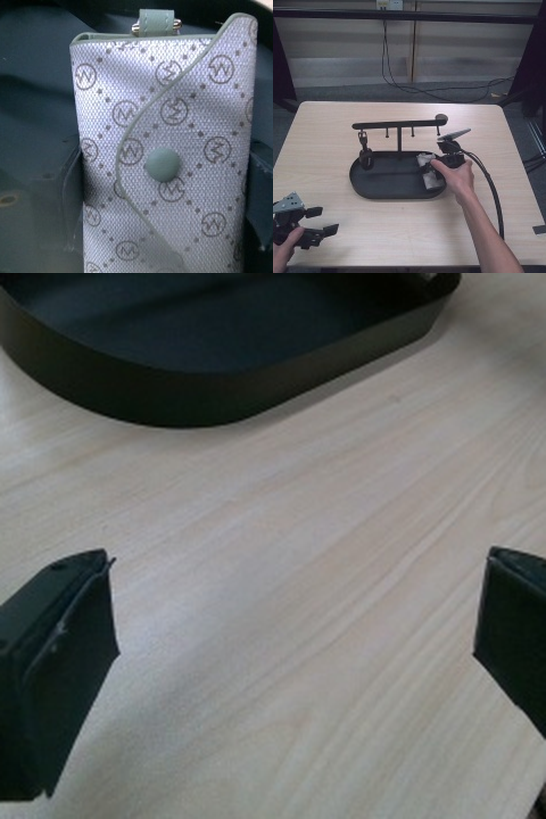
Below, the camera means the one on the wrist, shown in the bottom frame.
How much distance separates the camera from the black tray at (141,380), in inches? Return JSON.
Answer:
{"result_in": 7.2}
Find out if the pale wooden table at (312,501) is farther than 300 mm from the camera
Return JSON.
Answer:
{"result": false}
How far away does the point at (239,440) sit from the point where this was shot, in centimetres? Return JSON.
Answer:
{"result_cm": 21.4}
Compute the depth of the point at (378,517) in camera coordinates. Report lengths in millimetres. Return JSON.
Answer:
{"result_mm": 214}
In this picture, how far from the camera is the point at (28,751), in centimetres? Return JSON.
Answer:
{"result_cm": 6.5}
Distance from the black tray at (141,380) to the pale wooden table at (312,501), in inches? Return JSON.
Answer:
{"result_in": 3.2}
